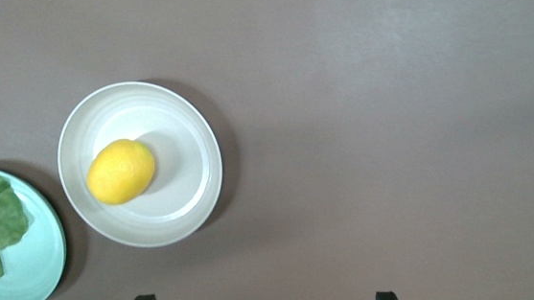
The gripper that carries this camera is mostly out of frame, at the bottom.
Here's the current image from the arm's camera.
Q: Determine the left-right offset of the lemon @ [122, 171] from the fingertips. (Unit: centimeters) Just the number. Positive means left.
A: +17.0
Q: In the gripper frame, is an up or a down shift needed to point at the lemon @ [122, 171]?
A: up
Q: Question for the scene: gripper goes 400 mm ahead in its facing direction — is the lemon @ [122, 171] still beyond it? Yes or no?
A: No.
